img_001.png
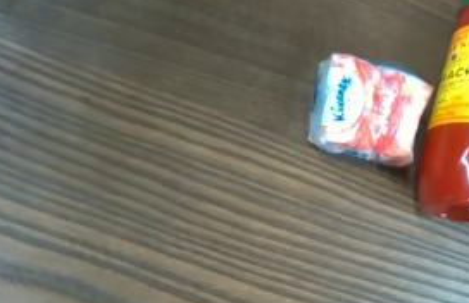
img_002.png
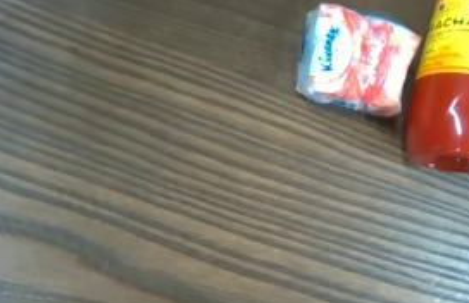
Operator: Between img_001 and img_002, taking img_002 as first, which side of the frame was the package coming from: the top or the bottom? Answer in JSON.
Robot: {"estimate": "the top"}
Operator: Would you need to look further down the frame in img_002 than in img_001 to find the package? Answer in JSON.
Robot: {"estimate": "no"}
